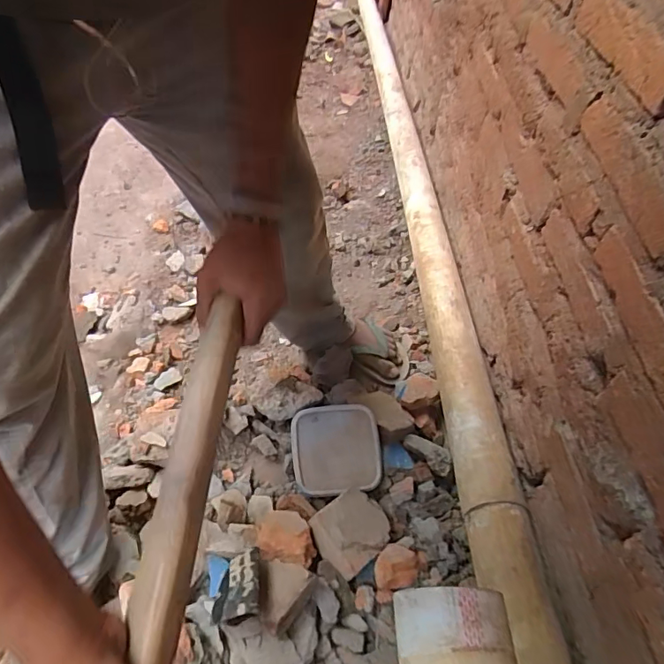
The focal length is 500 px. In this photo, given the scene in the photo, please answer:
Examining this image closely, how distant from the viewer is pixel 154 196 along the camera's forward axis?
1.649 meters

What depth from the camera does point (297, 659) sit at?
663mm

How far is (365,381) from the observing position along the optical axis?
1056mm

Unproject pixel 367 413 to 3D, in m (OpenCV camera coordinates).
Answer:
(0.062, 0.146, 0.881)

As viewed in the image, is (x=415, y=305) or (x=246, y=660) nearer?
(x=246, y=660)

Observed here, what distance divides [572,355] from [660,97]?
0.247 m

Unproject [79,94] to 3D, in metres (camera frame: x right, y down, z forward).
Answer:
(-0.244, -0.228, 0.475)

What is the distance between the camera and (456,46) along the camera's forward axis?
1.108 meters

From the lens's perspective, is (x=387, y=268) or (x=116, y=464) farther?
(x=387, y=268)

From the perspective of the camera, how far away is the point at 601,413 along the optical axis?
497 millimetres

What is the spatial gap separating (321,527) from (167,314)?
695 mm

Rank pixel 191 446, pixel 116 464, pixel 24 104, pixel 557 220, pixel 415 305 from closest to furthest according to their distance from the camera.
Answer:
pixel 191 446, pixel 24 104, pixel 557 220, pixel 116 464, pixel 415 305

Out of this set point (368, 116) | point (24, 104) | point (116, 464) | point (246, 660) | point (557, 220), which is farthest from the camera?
point (368, 116)

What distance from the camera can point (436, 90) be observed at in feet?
4.192

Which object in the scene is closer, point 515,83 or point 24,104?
point 24,104

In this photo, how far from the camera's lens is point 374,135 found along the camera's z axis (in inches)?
65.23

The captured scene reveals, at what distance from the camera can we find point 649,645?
0.409m

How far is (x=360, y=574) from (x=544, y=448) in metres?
0.354

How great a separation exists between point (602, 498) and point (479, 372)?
298 millimetres

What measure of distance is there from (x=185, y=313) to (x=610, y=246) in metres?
0.946

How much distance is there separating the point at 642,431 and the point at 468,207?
622mm

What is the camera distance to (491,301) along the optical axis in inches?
32.24

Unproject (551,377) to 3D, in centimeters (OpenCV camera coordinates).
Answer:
(25.7, 5.5, 59.9)
